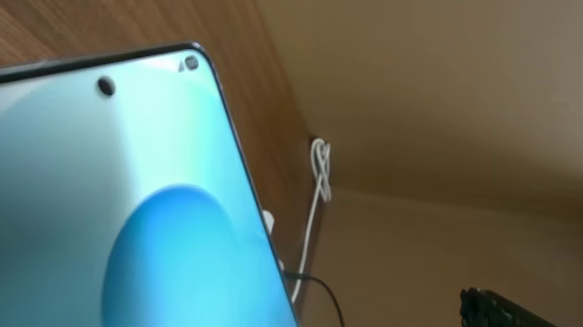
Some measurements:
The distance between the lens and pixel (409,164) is 73 cm.
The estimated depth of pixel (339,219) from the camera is 87 cm.
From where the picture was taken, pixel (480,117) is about 56 cm away.
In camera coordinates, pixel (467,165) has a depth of 69 cm.
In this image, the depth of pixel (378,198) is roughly 87 cm.
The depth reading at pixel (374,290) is 79 cm.
